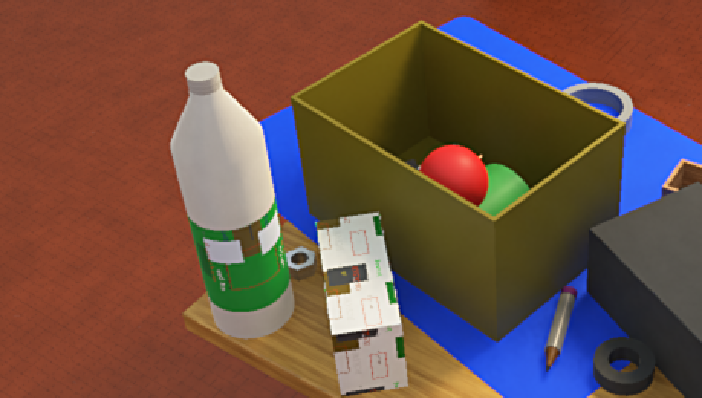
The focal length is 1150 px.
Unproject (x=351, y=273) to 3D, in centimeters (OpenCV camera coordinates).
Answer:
(0.0, 7.4, 115.4)

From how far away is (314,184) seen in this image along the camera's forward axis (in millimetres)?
1320

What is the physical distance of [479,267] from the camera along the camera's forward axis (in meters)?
1.138

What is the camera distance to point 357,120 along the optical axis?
134.4 centimetres

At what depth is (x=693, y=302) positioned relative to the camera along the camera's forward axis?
1077mm

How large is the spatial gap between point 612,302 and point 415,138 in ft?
1.206

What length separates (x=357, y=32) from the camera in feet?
9.133

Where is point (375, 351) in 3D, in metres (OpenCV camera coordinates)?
(0.024, 0.146, 1.117)

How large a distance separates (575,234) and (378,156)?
224 mm

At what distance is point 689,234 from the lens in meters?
1.145

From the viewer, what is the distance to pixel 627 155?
54.75 inches

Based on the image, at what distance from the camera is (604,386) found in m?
1.124

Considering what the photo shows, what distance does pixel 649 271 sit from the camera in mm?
1113

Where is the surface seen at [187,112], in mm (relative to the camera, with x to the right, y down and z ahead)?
(-150, -80, 1077)
